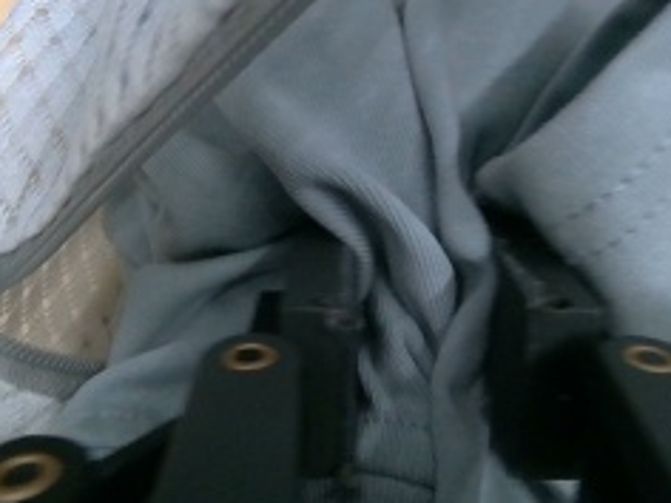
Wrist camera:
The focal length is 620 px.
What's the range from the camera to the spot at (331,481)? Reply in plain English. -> About 84 mm.
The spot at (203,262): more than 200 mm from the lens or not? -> No
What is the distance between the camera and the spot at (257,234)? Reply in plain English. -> The depth is 110 mm.
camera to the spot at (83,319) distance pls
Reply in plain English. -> I'd say 138 mm.
